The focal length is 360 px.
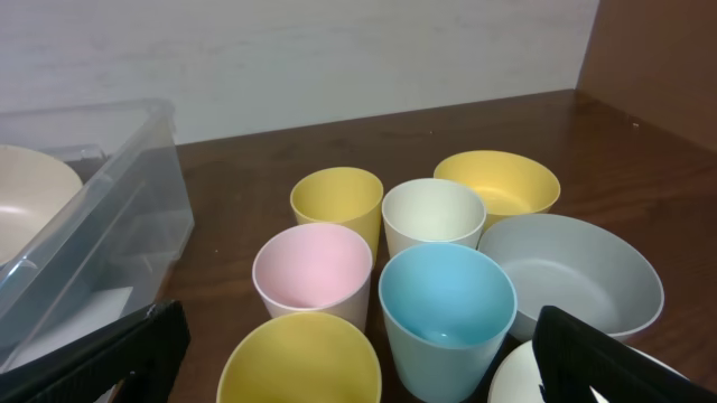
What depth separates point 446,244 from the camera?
234 millimetres

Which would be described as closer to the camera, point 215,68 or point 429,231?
point 429,231

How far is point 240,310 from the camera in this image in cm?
30.9

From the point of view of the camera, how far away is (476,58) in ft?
1.999

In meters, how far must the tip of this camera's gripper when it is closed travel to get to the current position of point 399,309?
0.159

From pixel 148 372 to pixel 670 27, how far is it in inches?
27.53

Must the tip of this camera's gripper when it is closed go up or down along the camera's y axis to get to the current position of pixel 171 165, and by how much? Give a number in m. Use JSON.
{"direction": "up", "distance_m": 0.069}

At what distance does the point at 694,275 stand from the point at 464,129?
33.4 centimetres

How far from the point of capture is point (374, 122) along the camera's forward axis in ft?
1.995

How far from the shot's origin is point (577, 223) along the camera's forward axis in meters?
0.299

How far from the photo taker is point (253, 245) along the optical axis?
37.6 centimetres

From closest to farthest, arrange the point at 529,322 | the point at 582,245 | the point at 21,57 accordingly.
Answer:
1. the point at 529,322
2. the point at 582,245
3. the point at 21,57

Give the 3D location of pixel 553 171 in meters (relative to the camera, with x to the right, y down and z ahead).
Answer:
(0.248, -0.035, 0.452)

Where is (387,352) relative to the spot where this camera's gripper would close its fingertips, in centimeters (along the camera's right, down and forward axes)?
(2.4, 7.7, 17.1)

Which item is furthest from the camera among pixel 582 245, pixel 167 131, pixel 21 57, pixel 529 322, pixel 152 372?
pixel 21 57

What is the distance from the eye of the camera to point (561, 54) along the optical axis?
25.03 inches

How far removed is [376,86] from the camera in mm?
601

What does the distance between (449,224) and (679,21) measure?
48.0 centimetres

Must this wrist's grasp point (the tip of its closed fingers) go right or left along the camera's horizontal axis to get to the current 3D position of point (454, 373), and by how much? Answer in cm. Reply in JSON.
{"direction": "right", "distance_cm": 5.4}

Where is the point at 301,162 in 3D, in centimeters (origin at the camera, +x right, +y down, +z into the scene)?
(-7.5, -5.2, 51.2)

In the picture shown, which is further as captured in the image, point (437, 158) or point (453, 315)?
point (437, 158)

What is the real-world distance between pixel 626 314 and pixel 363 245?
20.0 centimetres

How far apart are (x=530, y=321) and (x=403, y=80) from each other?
46.1 cm

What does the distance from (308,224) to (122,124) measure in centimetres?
24.5

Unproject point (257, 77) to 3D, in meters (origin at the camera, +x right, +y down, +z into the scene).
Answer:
(-0.150, -0.187, 0.555)

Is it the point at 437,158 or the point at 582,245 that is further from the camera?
the point at 437,158

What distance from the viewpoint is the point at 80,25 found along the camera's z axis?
0.469 meters
